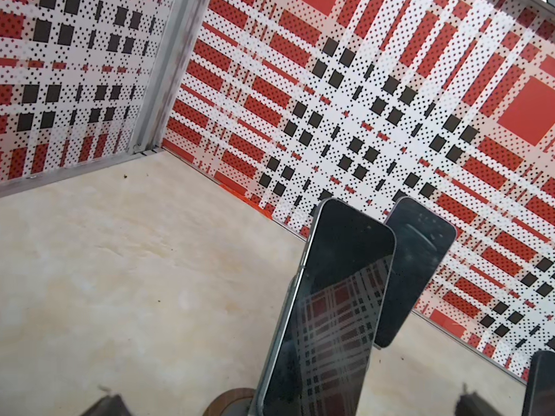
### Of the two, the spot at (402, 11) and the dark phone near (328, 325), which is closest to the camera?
The dark phone near (328, 325) is closer.

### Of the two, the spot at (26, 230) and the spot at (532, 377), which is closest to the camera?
The spot at (532, 377) is closer.

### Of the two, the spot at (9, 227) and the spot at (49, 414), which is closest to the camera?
The spot at (49, 414) is closer.

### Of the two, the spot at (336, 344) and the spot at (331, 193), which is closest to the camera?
The spot at (336, 344) is closer.

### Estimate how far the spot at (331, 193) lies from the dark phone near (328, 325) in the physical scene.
It comes to 41.1 cm.

